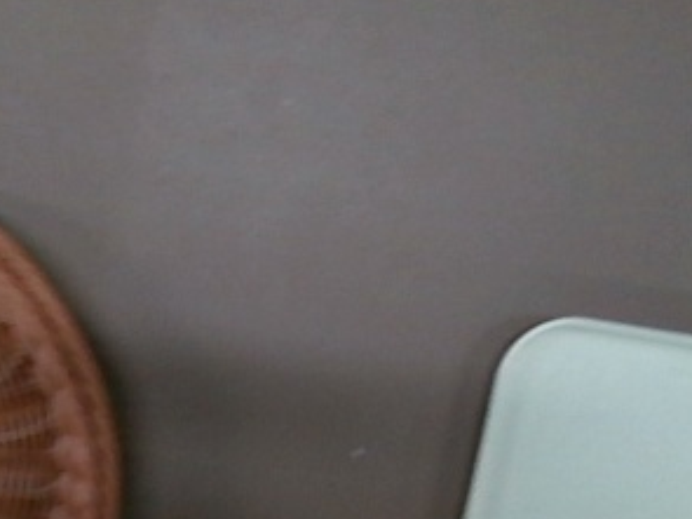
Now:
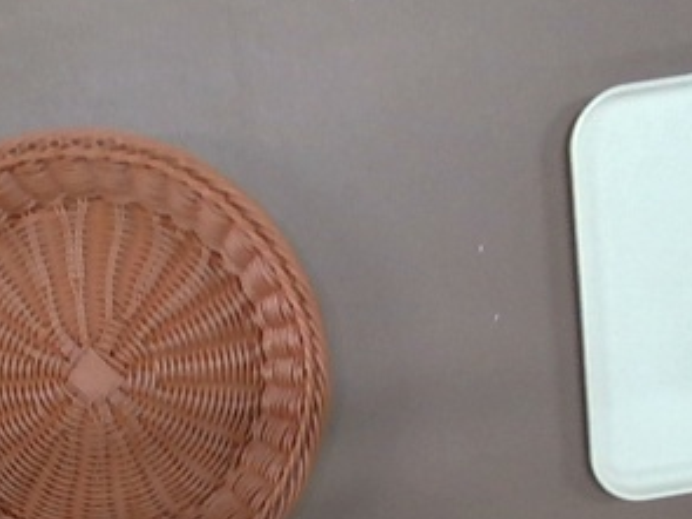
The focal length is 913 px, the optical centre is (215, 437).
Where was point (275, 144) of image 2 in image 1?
[144, 249]
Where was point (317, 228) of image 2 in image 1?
[167, 366]
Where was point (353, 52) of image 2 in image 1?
[269, 170]
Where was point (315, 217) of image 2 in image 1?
[168, 352]
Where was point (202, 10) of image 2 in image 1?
[99, 58]
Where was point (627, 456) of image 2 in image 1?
out of view
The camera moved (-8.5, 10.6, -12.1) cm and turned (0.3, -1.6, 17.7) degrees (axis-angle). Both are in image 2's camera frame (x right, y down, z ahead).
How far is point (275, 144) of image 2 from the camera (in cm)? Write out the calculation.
Same point in image 1: (144, 249)
Lens distortion: small
Without the rotation = (144, 249) rotated by (-0.3, 1.6, -17.7) degrees = (116, 281)
Disparity in x = 116 - 275 = -159 px
Pixels from centre = 116 - 215 = -99 px
Depth = (focal length * move right - pixels from centre * move ahead) / disparity = (913 * (-8.5) - (-99) * (-12.1)) / (-159) = (-7760.5 - 1197.9) / (-159) = -8958.4 / (-159) = 56.3 cm
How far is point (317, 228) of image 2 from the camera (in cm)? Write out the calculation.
Same point in image 1: (167, 366)
Lens distortion: small
Without the rotation = (167, 366) rotated by (-0.3, 1.6, -17.7) degrees = (174, 385)
Disparity in y = 385 - 228 = 157 px
Pixels from centre = 385 - 437 = -52 px
Depth = (focal length * move down - pixels from centre * move ahead) / disparity = (913 * 10.6 - (-52) * (-12.1)) / 157 = (9677.8 - 629.2) / 157 = 9048.6 / 157 = 57.6 cm
